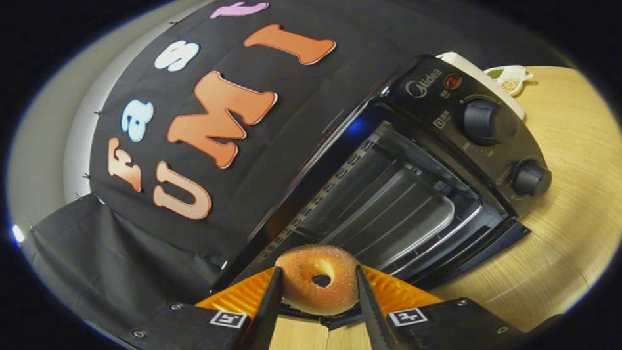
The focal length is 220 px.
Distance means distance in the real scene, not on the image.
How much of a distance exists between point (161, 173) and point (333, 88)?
0.83 m

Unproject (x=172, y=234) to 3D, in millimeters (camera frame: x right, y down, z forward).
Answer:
(-771, 349, 963)

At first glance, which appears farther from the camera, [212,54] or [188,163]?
[188,163]

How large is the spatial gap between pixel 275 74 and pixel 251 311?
75.1 centimetres

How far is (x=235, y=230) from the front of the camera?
0.93 metres

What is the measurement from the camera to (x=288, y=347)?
11.62 inches

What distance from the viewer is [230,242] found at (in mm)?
964

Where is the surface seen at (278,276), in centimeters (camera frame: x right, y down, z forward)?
(-2.1, 7.2, 11.9)

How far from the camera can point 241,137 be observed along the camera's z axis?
0.75 metres

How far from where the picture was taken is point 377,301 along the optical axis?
82mm

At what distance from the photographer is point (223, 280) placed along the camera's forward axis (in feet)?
0.68

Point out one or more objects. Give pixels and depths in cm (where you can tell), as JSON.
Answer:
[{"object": "doughnut", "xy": [303, 291], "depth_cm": 11.6}, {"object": "toaster oven", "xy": [450, 108]}, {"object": "cloth", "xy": [155, 245], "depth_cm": 95.5}, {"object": "knobs", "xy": [487, 122]}, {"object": "rack", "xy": [391, 206]}, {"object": "table", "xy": [576, 167]}]

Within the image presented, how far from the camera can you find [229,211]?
886 millimetres

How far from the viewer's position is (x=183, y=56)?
0.62 metres

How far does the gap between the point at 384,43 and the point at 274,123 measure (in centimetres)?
52.0

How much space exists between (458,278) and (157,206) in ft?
3.94

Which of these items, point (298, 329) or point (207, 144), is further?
point (207, 144)
